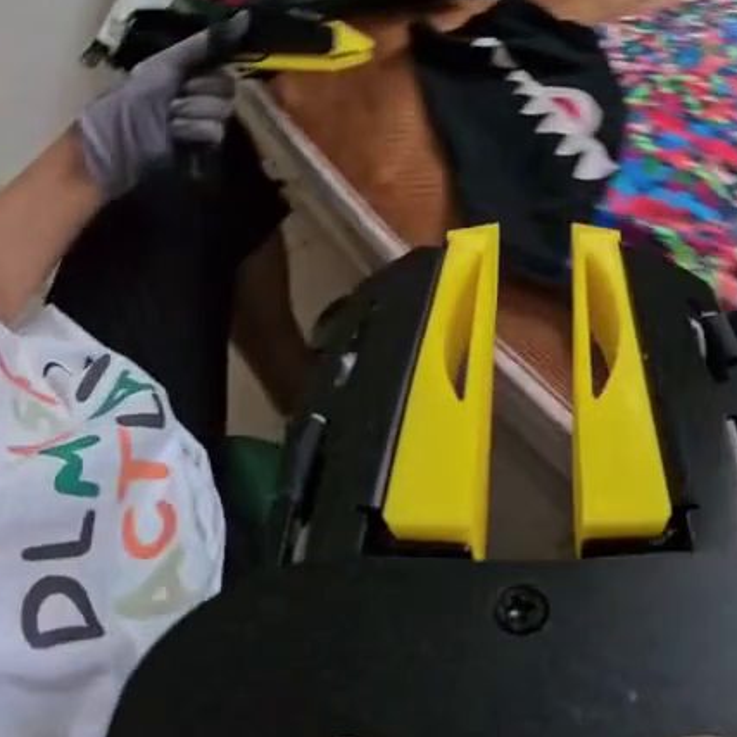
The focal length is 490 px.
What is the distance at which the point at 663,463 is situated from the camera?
62 millimetres

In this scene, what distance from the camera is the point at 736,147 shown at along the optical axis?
0.27m

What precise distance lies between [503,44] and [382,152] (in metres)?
0.17

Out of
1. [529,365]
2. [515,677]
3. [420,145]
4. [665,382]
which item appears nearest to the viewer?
[515,677]

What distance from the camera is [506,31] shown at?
39.2cm

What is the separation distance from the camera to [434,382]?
0.08m

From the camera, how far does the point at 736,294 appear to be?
235 millimetres

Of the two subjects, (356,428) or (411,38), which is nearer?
(356,428)

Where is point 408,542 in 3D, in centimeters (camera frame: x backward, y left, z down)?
(-7.1, -0.4, 2.5)

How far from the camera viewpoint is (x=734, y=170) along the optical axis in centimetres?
26.7

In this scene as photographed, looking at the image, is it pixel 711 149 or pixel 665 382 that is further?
pixel 711 149

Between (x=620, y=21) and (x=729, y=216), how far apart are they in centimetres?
29.6

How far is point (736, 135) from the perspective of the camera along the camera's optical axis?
27.7cm

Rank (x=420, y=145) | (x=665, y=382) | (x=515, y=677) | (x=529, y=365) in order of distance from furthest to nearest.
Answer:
1. (x=420, y=145)
2. (x=529, y=365)
3. (x=665, y=382)
4. (x=515, y=677)

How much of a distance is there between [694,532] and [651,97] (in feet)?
1.35

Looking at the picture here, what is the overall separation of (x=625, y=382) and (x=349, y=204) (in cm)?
34.0

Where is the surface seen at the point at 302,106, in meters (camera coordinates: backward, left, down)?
(-0.458, 0.081, -0.254)

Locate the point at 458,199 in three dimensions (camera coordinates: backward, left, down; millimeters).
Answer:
(-338, -62, -122)

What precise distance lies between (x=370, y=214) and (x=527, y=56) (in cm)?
22.0

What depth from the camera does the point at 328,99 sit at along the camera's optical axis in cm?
44.8

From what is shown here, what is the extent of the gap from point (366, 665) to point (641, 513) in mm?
40

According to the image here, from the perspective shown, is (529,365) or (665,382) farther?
(529,365)

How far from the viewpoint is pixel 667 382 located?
0.228 ft
